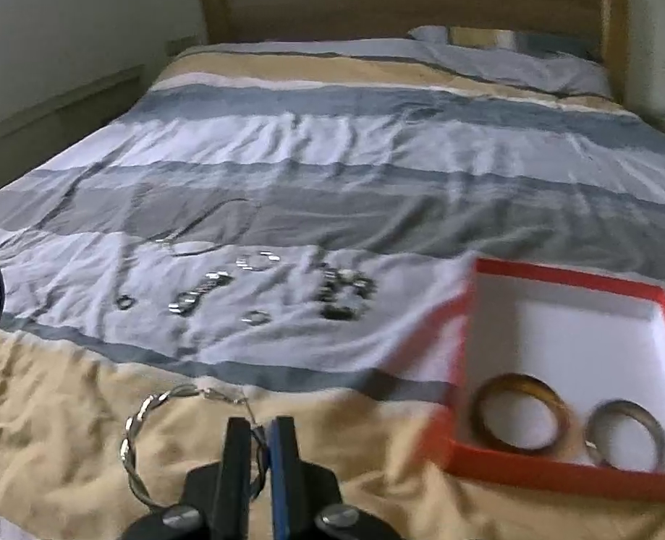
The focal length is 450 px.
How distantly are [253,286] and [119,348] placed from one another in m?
0.143

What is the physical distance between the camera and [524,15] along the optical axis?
144.6 cm

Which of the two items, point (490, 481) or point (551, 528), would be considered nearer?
point (551, 528)

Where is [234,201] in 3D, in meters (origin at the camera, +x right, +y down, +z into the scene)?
(-0.135, -0.097, 0.603)

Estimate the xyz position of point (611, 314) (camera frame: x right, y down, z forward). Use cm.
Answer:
(27.8, 3.5, 37.4)

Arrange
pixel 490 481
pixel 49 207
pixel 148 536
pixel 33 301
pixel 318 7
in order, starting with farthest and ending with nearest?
pixel 318 7 → pixel 49 207 → pixel 33 301 → pixel 490 481 → pixel 148 536

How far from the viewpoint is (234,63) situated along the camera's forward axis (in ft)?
4.674

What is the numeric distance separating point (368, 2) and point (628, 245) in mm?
1536

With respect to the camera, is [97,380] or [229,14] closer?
[97,380]

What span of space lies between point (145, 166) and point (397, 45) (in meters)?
1.073

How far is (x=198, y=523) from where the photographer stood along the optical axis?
0.070 metres

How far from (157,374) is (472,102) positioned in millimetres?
1077

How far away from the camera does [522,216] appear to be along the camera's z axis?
21.12 inches

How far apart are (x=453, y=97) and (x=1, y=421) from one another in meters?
1.212

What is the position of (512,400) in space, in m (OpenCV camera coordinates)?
(0.141, 0.095, 0.310)

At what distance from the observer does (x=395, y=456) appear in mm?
272

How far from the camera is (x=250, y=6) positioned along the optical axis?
167.7 cm

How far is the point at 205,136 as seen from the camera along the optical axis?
90.3cm

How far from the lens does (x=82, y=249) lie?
0.519m

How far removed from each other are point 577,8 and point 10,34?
218.0cm

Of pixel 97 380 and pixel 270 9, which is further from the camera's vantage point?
pixel 270 9

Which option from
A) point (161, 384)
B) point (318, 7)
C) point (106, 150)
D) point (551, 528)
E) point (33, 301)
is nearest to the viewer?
point (551, 528)

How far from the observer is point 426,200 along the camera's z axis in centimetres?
58.1
